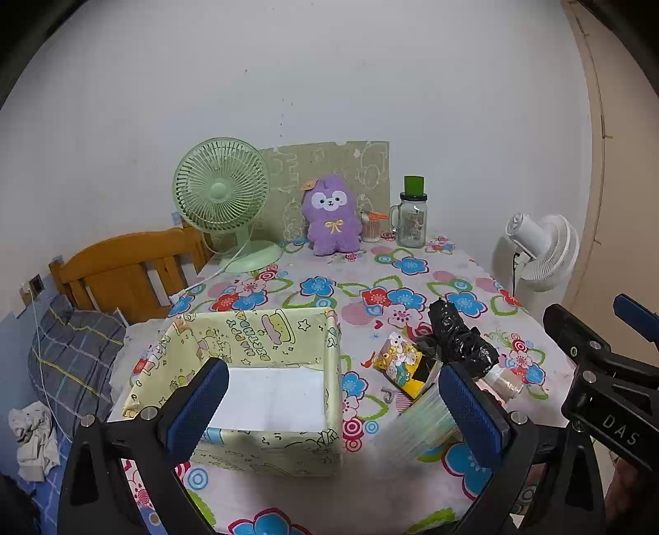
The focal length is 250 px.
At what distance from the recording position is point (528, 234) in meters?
0.60

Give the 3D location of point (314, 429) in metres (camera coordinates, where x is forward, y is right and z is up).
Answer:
(0.238, -0.019, -0.150)

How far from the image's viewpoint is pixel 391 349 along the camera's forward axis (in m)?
0.29

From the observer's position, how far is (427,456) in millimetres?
200

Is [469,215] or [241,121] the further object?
[469,215]

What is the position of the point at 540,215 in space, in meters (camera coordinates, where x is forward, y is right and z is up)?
(0.747, 0.857, 0.297)

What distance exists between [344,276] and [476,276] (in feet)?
0.96

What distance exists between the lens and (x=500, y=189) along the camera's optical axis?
2.289ft

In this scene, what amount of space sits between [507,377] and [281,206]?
26.66 inches

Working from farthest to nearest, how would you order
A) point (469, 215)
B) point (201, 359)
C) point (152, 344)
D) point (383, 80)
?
1. point (469, 215)
2. point (383, 80)
3. point (152, 344)
4. point (201, 359)

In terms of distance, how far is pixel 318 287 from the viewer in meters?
0.50

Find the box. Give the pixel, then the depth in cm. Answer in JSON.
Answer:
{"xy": [263, 371], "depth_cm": 30.3}

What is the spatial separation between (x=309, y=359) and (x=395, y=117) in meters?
0.67

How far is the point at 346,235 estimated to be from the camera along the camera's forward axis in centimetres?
61.3

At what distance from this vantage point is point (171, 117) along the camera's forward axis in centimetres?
50.9

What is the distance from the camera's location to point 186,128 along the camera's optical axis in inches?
21.20

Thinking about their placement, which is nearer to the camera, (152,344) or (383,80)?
(152,344)

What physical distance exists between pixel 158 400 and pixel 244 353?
0.12 meters
